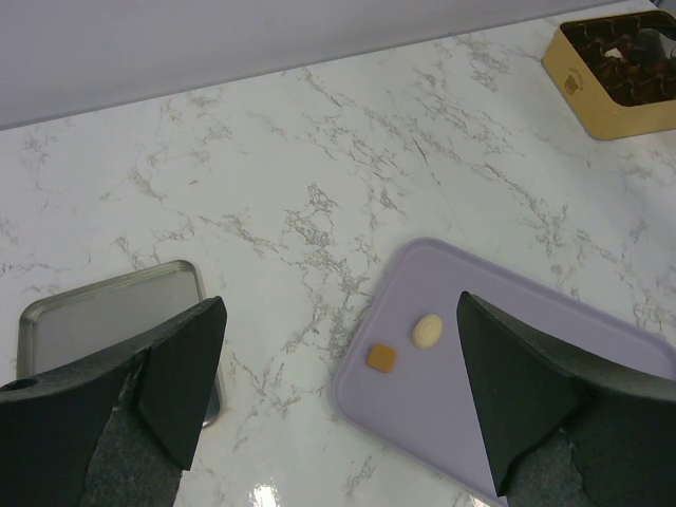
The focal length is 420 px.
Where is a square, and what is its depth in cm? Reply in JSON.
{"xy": [382, 358], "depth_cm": 40.9}
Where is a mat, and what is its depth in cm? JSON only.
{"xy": [423, 391], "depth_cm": 40.3}
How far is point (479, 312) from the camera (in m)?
0.126
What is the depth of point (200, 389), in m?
0.122
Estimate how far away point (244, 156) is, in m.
0.545
